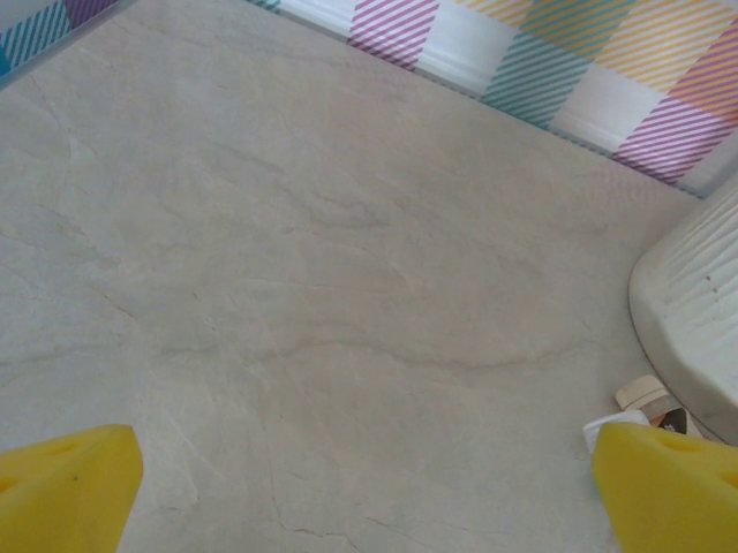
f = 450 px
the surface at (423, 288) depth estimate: 0.36 metres
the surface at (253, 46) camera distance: 0.47 metres
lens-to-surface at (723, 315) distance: 0.31 metres
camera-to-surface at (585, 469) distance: 0.31 metres
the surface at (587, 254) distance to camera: 0.43 metres
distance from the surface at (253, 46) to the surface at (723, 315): 0.48 metres
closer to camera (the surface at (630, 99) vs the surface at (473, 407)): the surface at (473, 407)
